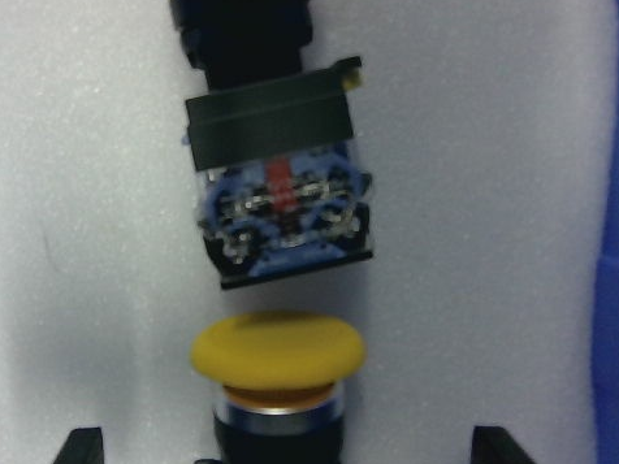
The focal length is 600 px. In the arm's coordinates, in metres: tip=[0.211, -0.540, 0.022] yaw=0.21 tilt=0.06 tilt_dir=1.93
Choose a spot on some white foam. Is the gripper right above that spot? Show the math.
White foam: pixel (77, 280)
Where the gripper would land: (293, 439)
Offset right in the picture ≈ -0.054 m
Offset up in the picture ≈ 0.044 m
Picture right, in the arm's axes = (cos(yaw), sin(yaw)) = (cos(0.21), sin(0.21)) = (0.978, 0.208)
Picture up, in the arm's axes = (-sin(yaw), cos(yaw)) = (-0.208, 0.978)
Move = offset right × picture right + offset up × picture up = -0.054 × (0.978, 0.208) + 0.044 × (-0.208, 0.978) = (-0.062, 0.032) m
Target = tip + move = (0.211, -0.540) + (-0.062, 0.032) = (0.149, -0.508) m
Distance to move = √((-0.062)² + 0.032²) = 0.070 m
Lined up (within 0.02 m)? 0.070 ≥ 0.02, so no
